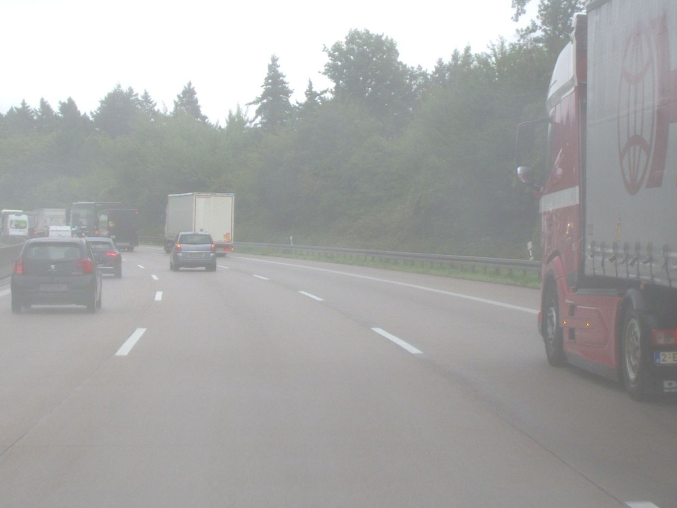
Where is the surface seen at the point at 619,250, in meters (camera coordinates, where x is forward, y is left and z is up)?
(16.26, -2.69, 0.04)

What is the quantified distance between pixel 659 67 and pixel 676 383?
2.76m

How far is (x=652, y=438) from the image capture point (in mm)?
14082

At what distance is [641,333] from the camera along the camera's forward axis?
1567cm

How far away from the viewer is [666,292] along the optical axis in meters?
15.9

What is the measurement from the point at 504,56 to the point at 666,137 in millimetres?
61638

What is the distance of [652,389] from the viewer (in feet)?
46.4

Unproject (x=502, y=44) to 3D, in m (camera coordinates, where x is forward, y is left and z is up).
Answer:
(76.19, -7.39, 9.34)

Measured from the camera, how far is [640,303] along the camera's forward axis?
15.8 metres

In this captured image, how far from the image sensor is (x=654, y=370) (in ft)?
46.9

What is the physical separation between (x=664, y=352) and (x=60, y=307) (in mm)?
17564

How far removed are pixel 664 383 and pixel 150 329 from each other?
13.0 metres

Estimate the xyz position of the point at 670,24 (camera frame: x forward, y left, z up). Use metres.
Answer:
(14.74, -2.88, 1.98)

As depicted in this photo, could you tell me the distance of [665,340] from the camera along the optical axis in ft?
47.1

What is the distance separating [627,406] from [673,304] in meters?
1.15

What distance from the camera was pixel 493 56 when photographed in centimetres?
7535

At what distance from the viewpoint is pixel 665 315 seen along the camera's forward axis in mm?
14275

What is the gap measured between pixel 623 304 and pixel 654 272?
373mm
